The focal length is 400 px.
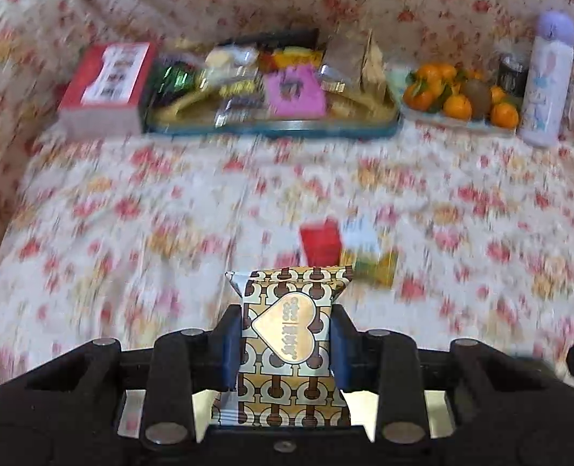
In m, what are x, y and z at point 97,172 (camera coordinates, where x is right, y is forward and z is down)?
(-0.208, 0.404, -0.066)

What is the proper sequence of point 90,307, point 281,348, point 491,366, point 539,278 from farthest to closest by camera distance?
point 539,278, point 90,307, point 281,348, point 491,366

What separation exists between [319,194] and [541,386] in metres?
0.34

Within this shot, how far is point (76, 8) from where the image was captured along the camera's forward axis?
40.7 centimetres

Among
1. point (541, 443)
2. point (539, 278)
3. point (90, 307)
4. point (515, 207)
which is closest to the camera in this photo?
point (541, 443)

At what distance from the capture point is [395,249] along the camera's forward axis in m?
0.36

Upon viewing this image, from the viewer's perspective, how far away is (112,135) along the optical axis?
41.6 cm

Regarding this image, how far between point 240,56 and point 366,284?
33.6 cm

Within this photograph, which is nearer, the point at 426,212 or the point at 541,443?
the point at 541,443

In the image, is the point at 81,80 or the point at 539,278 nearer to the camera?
the point at 539,278

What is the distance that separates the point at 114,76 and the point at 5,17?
0.513ft

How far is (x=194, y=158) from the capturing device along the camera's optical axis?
422mm

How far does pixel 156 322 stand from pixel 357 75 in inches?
14.96

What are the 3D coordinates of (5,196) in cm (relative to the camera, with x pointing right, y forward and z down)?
(-32.4, 37.8, -4.0)

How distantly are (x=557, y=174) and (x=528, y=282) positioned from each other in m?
0.21

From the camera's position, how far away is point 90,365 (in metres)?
0.08

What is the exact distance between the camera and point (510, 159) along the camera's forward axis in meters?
0.44

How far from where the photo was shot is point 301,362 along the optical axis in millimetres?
134

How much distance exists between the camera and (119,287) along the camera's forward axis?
313 millimetres

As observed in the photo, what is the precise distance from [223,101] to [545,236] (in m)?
0.39

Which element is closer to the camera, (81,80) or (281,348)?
(281,348)

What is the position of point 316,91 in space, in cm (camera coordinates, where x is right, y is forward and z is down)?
(3.4, 44.7, -16.4)

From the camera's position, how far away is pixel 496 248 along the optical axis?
14.31 inches
